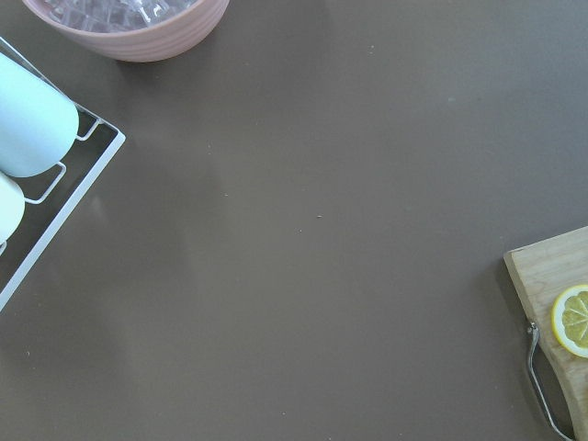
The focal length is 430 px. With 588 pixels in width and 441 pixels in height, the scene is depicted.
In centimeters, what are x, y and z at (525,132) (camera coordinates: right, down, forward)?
(22.3, -8.7, 41.2)

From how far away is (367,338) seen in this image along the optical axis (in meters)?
0.37

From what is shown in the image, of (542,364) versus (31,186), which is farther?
(31,186)

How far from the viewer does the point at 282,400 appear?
0.36 meters

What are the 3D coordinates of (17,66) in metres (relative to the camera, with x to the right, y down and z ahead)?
(-0.190, -0.107, 0.291)

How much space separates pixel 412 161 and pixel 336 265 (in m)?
0.12

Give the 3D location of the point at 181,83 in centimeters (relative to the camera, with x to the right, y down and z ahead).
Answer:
(-11.4, -14.1, 43.1)

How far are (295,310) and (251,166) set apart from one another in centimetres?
14.2

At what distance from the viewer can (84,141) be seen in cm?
41.7

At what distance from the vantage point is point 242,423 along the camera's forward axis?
36.1 cm

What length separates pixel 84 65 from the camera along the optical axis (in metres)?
0.44

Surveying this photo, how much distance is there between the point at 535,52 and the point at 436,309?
280 mm

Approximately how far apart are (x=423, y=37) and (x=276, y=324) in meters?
0.32

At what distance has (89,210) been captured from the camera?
40.5cm

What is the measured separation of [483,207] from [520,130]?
0.286ft

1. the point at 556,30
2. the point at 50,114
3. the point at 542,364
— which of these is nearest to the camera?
the point at 50,114

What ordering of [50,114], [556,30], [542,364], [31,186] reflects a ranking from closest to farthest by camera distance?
[50,114] → [542,364] → [31,186] → [556,30]

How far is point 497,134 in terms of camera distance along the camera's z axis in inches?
16.23

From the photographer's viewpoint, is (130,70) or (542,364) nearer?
(542,364)

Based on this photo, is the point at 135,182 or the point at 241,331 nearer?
the point at 241,331

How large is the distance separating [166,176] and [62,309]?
152 mm

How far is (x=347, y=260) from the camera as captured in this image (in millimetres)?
389

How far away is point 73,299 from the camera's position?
0.39 m
